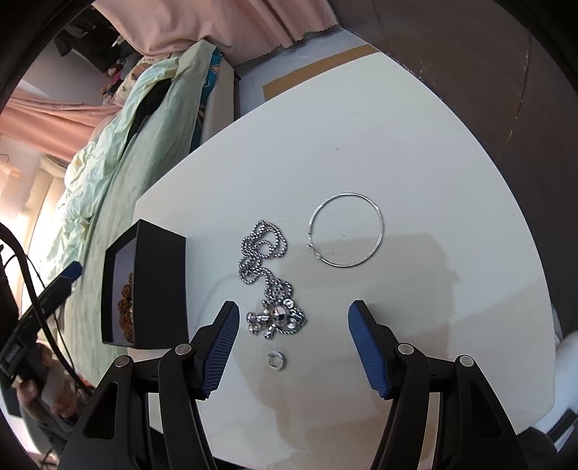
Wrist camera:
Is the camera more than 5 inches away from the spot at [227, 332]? no
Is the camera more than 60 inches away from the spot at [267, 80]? no
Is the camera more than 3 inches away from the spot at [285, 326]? yes
